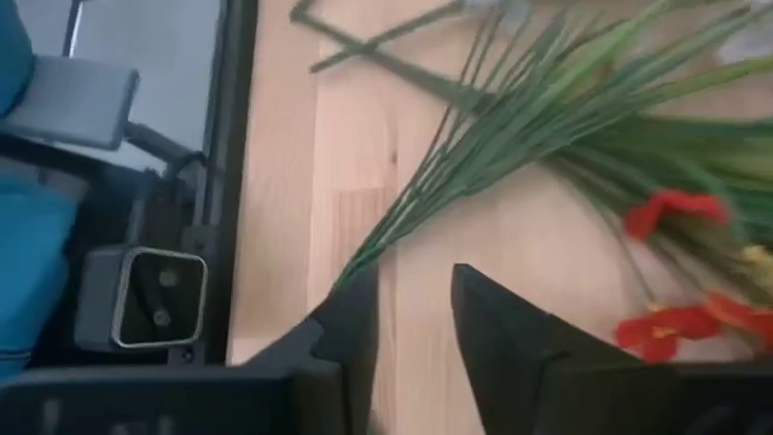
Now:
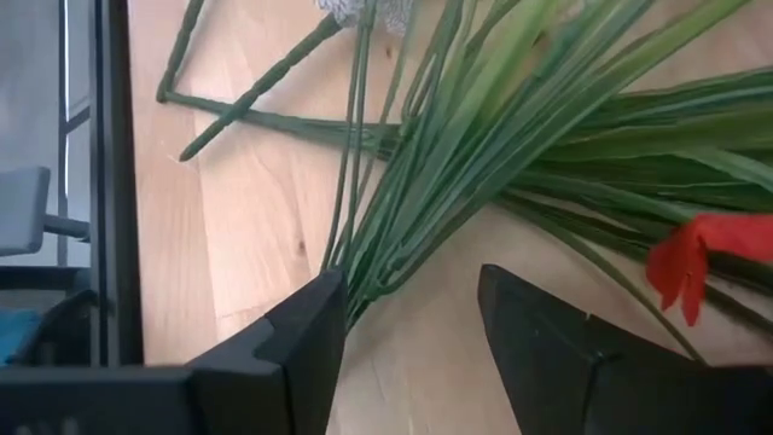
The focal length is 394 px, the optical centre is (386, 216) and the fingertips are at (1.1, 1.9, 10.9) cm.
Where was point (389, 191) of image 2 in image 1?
[477, 135]
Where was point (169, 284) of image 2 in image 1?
[274, 159]
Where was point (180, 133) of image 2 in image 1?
[306, 49]
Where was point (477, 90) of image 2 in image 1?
[557, 86]
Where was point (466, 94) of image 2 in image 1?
[549, 87]
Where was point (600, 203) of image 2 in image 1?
[611, 176]
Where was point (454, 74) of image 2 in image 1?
[544, 71]
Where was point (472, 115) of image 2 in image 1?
[549, 101]
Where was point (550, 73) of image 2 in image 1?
[607, 89]
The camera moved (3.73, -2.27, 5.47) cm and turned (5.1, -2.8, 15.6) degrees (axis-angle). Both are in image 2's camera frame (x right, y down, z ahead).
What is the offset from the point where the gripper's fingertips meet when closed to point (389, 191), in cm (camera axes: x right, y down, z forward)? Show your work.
Match in image 1: (477, 135)
Lens distortion: small
Corrected for the turn = (477, 135) rotated by (-5.1, 2.8, -15.6) degrees = (475, 146)
Disparity in x = 475 - 389 = 86 px
Pixels from centre = 475 - 386 = 89 px
Depth = (focal length · move right - pixels from centre · move ahead) / disparity = (394 · 3.73 - 89 · 5.47) / 86 = (1469.62 - 486.83) / 86 = 982.79 / 86 = 11.4 cm
Right of the camera = (x - centre x) · depth / focal length = (389 - 386) · 11.4 / 394 = 0.1 cm
Down from the camera = (y - centre y) · depth / focal length = (191 - 216) · 11.4 / 394 = -0.7 cm
From the fingertips = (right, down, depth) - fingertips = (0.1, -0.7, 11.4) - (1.1, 1.9, 10.9) = (-1.0, -2.6, 0.5) cm
Between the fingers? no
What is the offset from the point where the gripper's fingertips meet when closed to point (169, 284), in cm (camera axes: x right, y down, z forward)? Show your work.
Match in image 1: (274, 159)
Lens distortion: small
Corrected for the turn = (274, 159) rotated by (-5.1, 2.8, -15.6) degrees = (289, 223)
Disparity in x = 289 - 169 = 120 px
Pixels from centre = 289 - 386 = -97 px
Depth = (focal length · move right - pixels from centre · move ahead) / disparity = (394 · 3.73 - (-97) · 5.47) / 120 = (1469.62 - (-530.59)) / 120 = 2000.21 / 120 = 16.7 cm
Right of the camera = (x - centre x) · depth / focal length = (169 - 386) · 16.7 / 394 = -9.2 cm
Down from the camera = (y - centre y) · depth / focal length = (284 - 216) · 16.7 / 394 = 2.9 cm
From the fingertips = (right, down, depth) - fingertips = (-9.2, 2.9, 16.7) - (1.1, 1.9, 10.9) = (-10.3, 1.0, 5.8) cm
Between the fingers? no
